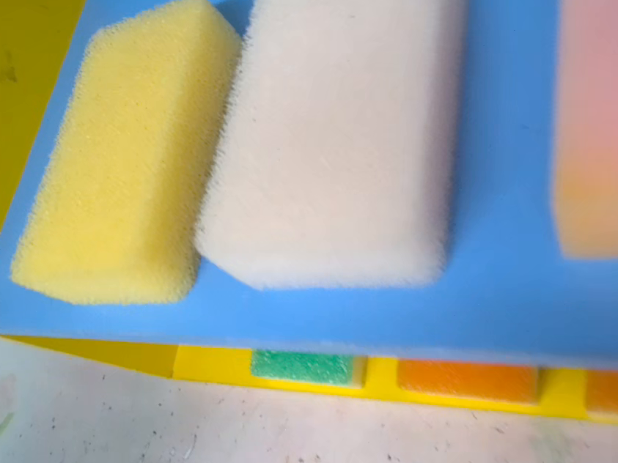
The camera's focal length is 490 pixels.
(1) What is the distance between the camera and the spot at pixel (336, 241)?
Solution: 13.2 cm
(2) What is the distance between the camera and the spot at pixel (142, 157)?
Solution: 18.6 cm
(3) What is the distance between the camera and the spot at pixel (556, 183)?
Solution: 10.3 cm
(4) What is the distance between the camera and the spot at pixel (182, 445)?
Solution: 34.9 cm
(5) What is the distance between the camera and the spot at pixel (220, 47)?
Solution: 21.0 cm
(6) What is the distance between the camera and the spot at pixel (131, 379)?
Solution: 40.1 cm
